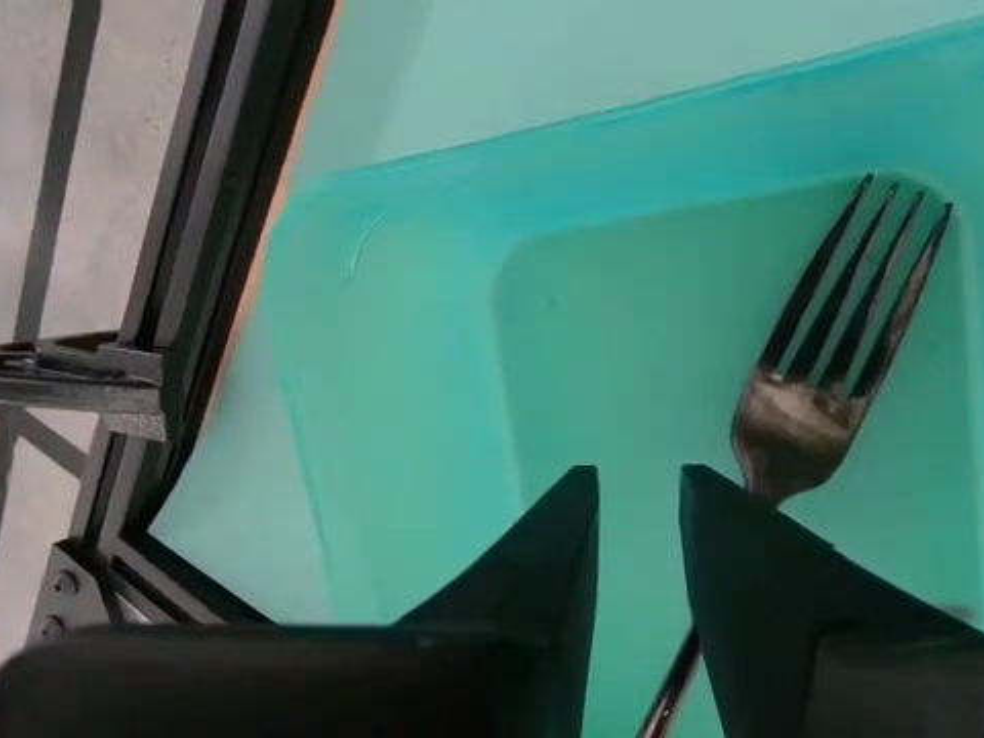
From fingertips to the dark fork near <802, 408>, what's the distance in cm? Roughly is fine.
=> Roughly 5cm.
